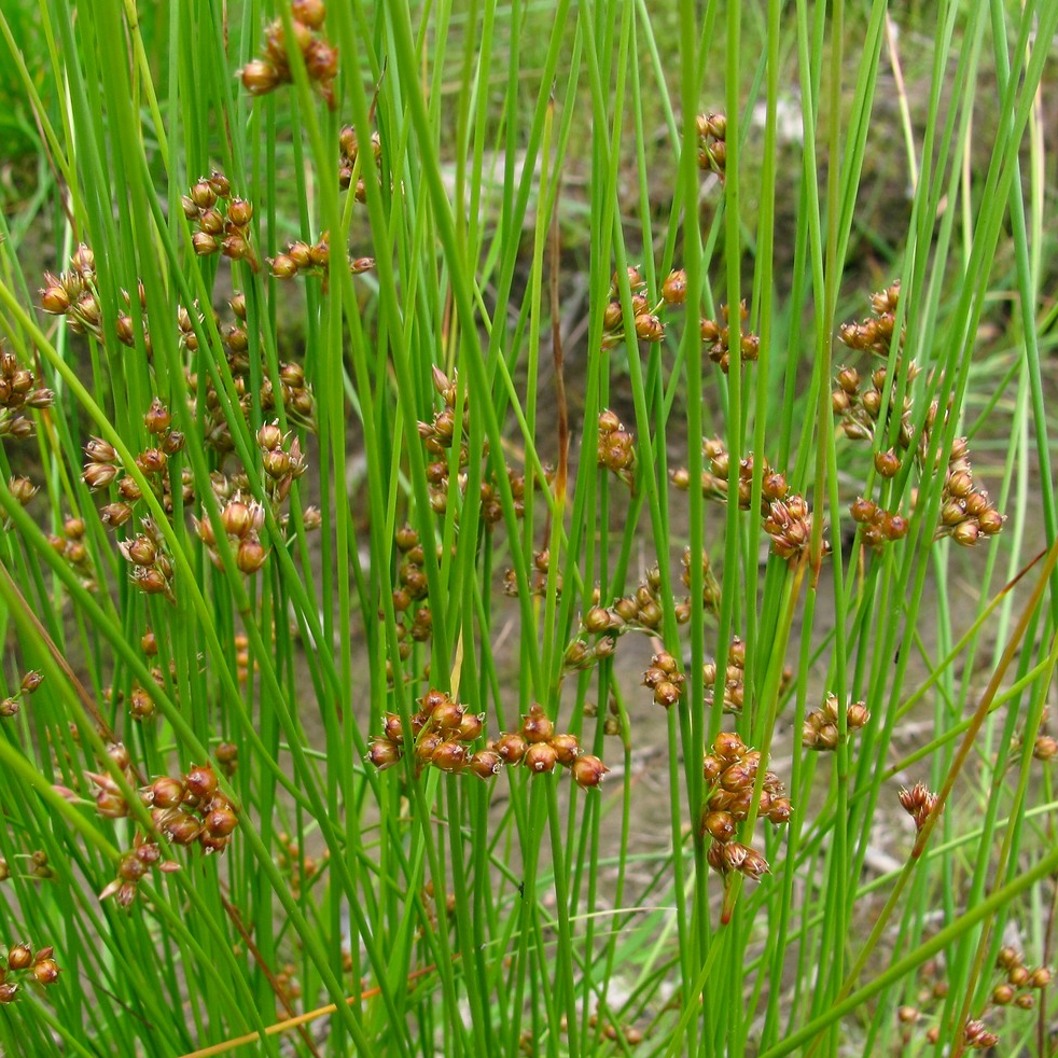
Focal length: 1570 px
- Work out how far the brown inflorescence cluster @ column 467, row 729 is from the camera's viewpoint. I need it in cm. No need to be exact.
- That's 15 cm.
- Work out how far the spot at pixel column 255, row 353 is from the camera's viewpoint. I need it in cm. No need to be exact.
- That's 17 cm.
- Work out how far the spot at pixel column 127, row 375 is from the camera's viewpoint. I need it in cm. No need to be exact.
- That's 17 cm.
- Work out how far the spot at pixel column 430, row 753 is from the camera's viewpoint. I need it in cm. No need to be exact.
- That's 15 cm.
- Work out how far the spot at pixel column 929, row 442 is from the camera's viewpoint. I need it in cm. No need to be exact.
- That's 17 cm.
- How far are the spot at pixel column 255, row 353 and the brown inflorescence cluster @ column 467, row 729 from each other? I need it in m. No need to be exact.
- My estimate is 0.05 m.
